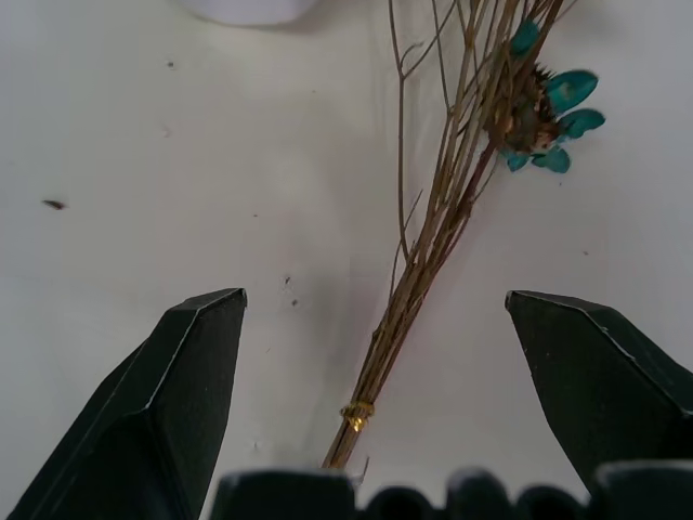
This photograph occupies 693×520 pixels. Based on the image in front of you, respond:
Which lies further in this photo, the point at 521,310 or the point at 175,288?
the point at 175,288

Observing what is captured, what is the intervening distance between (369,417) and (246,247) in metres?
0.072

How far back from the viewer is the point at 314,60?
0.164m

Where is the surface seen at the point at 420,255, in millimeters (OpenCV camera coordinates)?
(28, -1, 152)

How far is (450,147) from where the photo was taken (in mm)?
165

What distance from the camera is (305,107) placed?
0.529ft

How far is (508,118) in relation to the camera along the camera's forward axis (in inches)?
6.00

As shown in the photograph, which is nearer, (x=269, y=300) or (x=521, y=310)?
(x=521, y=310)

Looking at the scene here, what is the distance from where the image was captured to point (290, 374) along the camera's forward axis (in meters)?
0.144

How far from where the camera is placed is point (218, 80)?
0.158m

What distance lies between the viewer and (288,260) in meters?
0.151

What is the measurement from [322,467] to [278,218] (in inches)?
3.37

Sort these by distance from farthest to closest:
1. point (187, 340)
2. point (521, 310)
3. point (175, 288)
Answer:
point (175, 288)
point (521, 310)
point (187, 340)

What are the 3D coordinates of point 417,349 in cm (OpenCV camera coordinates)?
(2.6, 3.2, 14.9)

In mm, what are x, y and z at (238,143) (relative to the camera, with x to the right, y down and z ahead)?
(-37, -42, 155)

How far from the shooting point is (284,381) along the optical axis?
0.143m

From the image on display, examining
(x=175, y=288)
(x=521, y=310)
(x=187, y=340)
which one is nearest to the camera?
(x=187, y=340)

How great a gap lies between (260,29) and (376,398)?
14.3 centimetres

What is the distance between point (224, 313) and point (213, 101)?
9.9cm

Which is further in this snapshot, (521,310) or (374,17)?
(374,17)

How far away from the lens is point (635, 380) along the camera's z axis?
2.53 inches

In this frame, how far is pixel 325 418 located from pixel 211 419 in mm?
71

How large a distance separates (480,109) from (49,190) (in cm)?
15.5
